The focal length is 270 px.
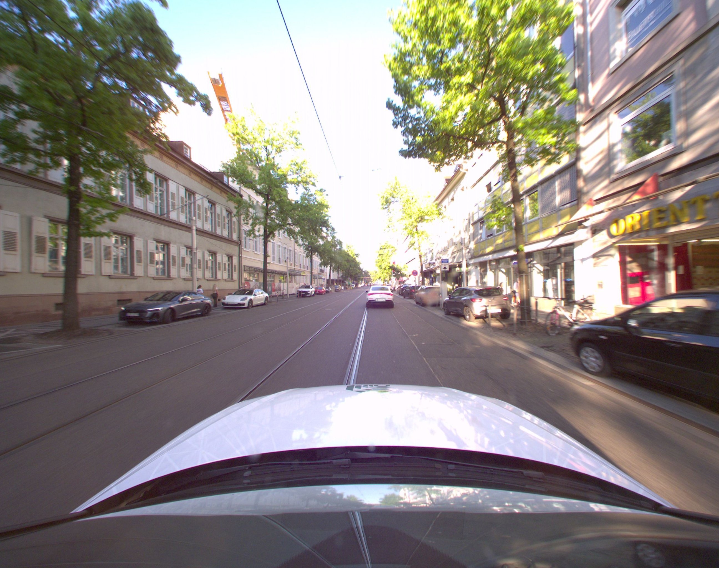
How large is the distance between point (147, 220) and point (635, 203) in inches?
962

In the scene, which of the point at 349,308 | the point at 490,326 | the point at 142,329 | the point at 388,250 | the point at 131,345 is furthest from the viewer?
the point at 388,250

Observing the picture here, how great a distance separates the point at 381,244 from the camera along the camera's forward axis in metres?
79.7

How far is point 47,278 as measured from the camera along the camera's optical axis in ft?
38.9

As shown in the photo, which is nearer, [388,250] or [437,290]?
[437,290]

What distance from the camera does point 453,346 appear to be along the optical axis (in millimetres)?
6606

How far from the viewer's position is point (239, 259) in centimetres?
2909

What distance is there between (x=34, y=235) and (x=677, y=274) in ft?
83.5

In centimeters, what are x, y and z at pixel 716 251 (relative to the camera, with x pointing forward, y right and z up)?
(973, 1272, 112)

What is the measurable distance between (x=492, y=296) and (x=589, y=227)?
464cm

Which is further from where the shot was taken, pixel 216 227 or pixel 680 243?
pixel 216 227

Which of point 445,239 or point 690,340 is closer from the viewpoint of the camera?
point 690,340

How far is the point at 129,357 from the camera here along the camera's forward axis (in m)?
6.15

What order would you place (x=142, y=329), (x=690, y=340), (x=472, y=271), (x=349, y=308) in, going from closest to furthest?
1. (x=690, y=340)
2. (x=142, y=329)
3. (x=349, y=308)
4. (x=472, y=271)

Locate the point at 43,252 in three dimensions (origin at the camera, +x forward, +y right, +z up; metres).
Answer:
(11.69, -13.97, 1.30)

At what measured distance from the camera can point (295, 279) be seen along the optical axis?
49.7 meters

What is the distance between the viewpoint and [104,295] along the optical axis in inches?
567

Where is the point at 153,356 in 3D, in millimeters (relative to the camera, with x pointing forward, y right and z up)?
(6277, -4928, -1698)

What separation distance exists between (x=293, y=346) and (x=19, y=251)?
1316 centimetres

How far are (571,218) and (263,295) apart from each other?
20.6m

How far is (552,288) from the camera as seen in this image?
46.9 feet

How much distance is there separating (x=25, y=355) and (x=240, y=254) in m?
23.3

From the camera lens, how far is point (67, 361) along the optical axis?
6.05m
